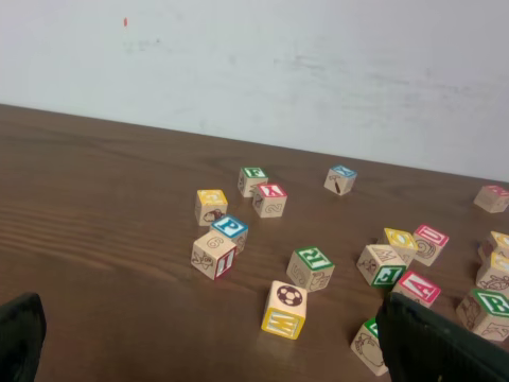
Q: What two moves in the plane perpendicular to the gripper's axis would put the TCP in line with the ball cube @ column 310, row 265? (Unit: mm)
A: right 93 / down 128
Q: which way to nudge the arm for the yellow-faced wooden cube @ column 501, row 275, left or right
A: right
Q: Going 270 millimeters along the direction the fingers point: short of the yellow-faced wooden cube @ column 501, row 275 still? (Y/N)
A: N.
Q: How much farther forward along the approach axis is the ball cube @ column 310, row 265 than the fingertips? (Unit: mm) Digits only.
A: 183
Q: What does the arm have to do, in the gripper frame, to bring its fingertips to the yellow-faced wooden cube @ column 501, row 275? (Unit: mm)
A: right 297 / down 157 / forward 203
